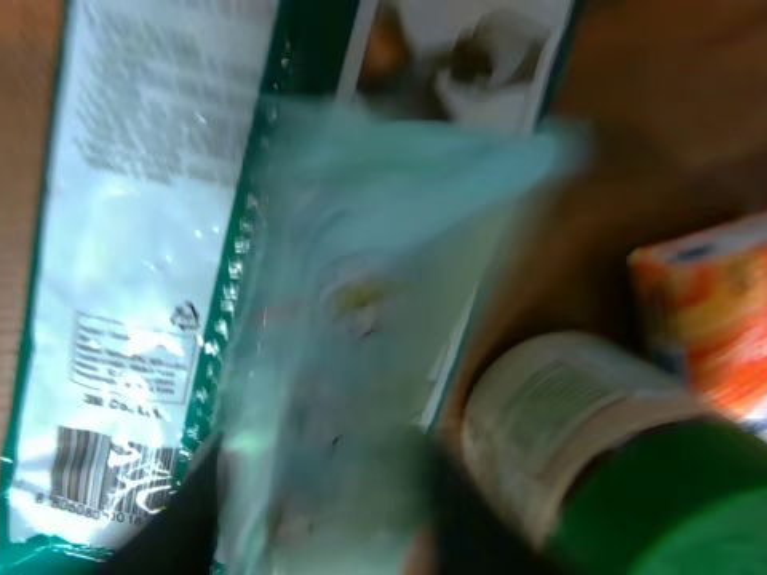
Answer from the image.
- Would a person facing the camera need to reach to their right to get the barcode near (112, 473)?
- Yes.
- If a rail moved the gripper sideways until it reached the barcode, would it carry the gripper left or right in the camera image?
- Left.
